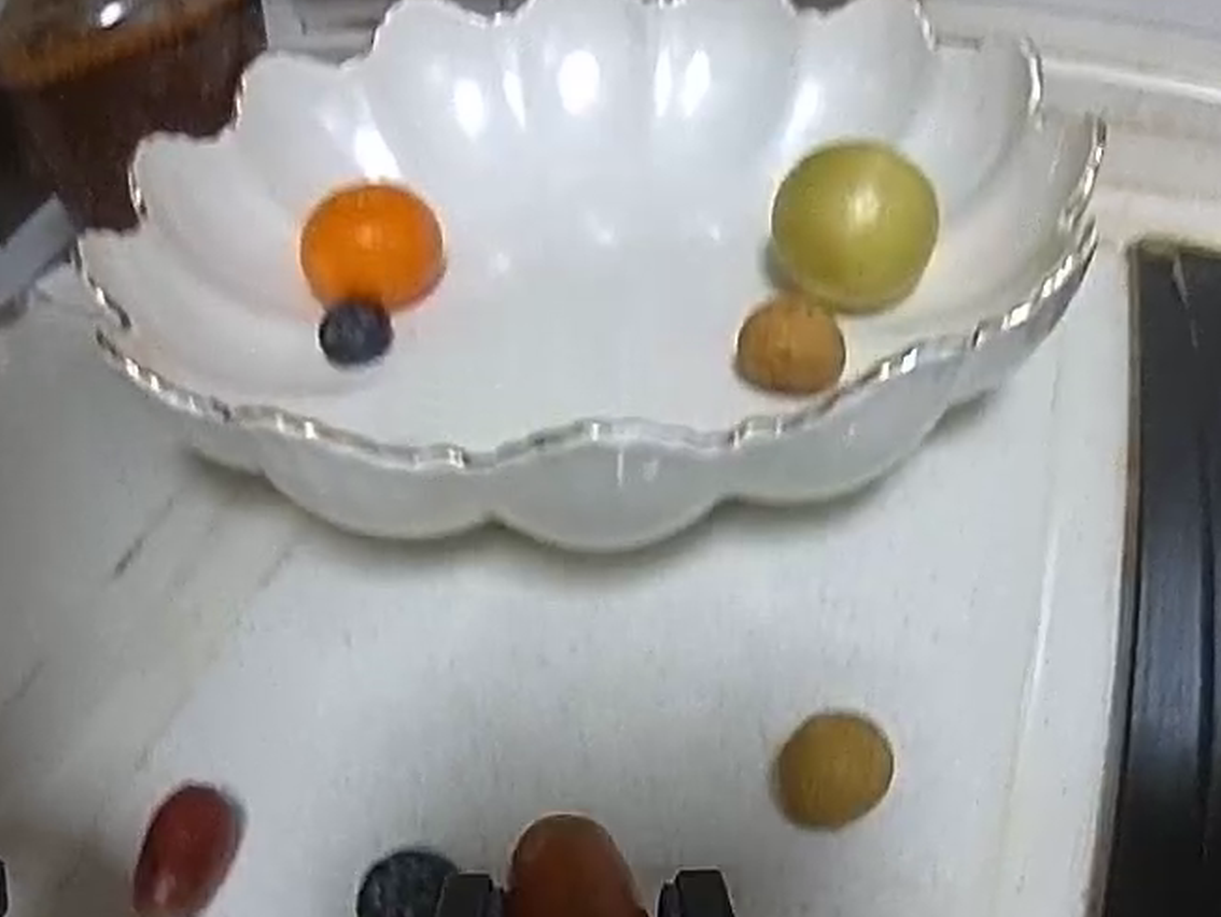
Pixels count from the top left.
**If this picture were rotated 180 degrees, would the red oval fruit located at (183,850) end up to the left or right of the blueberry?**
Right.

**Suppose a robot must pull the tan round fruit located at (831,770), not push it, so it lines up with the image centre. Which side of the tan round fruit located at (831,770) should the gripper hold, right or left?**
Left.

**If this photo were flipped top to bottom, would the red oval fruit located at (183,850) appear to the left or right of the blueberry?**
Left.

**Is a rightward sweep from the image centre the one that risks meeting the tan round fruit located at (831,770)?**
Yes.

